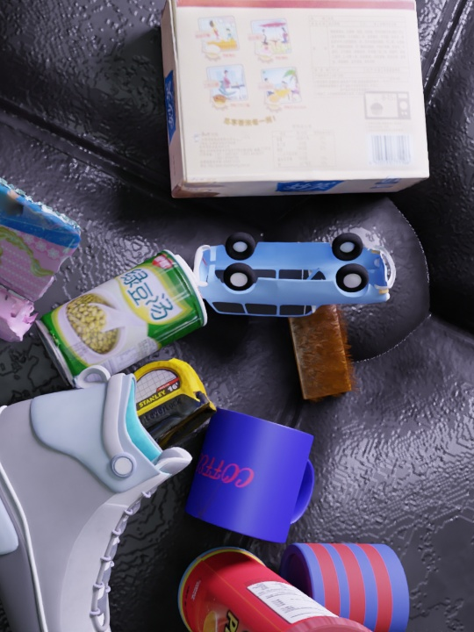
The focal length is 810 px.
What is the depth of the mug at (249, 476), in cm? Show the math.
Edge pixels: (197, 461), (311, 493)
Physical span parallel to the image plane ≈ 9.3 cm
Span in pixels = √((311 − 197)² + (493 − 461)²) = 118 px
Distance = focal length × physical span ÷ span in pixels = 810 × 9.3 ÷ 118 = 63.8 cm
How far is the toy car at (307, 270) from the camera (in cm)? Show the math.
Edge pixels: (195, 275), (396, 275)
Physical span parallel to the image plane ≈ 15.8 cm
Span in pixels = 396 − 195 = 201 px
Distance = focal length × physical span ÷ span in pixels = 810 × 15.8 ÷ 201 = 63.7 cm
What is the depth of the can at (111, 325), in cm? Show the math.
Edge pixels: (50, 355), (195, 279)
Physical span parallel to the image plane ≈ 12.7 cm
Span in pixels = √((195 − 50)² + (355 − 279)²) = 164 px
Distance = focal length × physical span ÷ span in pixels = 810 × 12.7 ÷ 164 = 62.7 cm
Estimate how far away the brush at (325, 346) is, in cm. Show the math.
Edge pixels: (318, 307), (334, 396)
Physical span parallel to the image plane ≈ 7.5 cm
Span in pixels = √((334 − 318)² + (396 − 307)²) = 90 px
Distance = focal length × physical span ÷ span in pixels = 810 × 7.5 ÷ 90 = 67.5 cm
